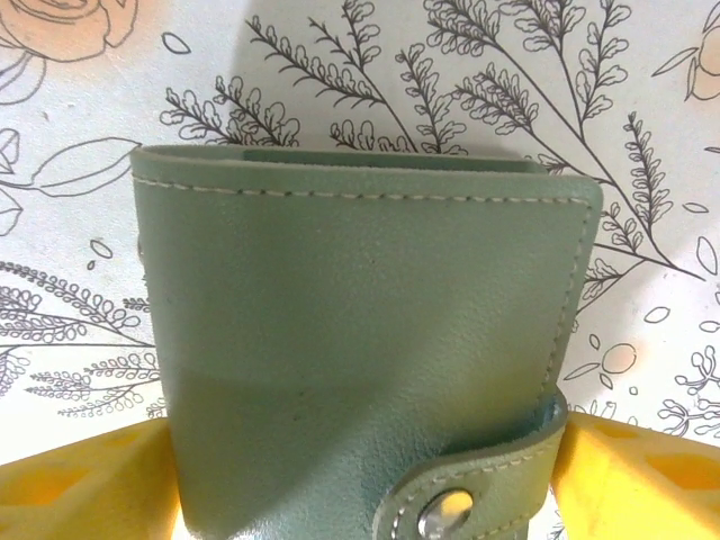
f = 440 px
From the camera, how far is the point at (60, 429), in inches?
4 in.
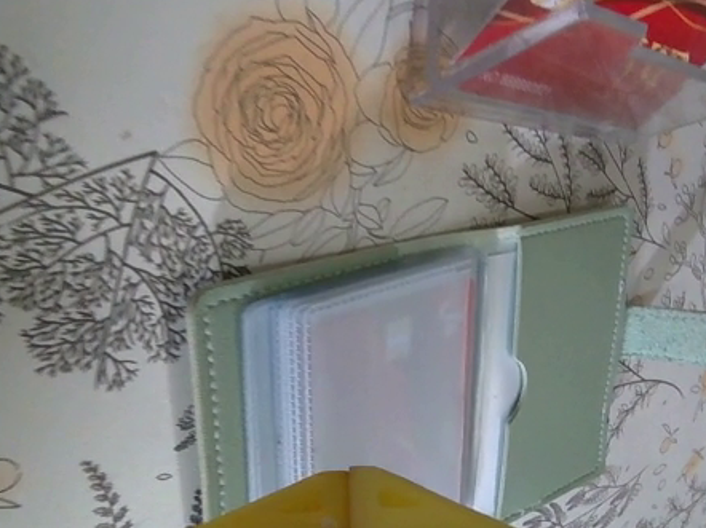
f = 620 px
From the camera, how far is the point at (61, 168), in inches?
4 in.
